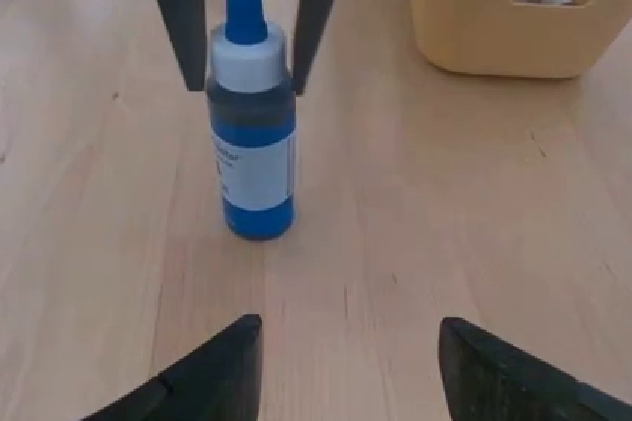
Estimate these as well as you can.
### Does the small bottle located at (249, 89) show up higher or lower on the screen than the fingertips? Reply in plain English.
The small bottle located at (249, 89) is higher in the picture.

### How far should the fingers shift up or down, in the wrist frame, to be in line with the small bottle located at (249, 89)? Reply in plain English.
In the eye-in-hand camera, the up/down gap between the gripper's aim and the small bottle located at (249, 89) is 0.053 metres up.

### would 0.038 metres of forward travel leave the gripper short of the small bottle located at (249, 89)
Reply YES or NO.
YES.

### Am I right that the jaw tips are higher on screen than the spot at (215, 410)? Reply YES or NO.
YES.

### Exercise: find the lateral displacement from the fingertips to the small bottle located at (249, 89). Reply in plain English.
Lining my fingers up with the small bottle located at (249, 89) takes a sideways move of 0.031 metres to the left.

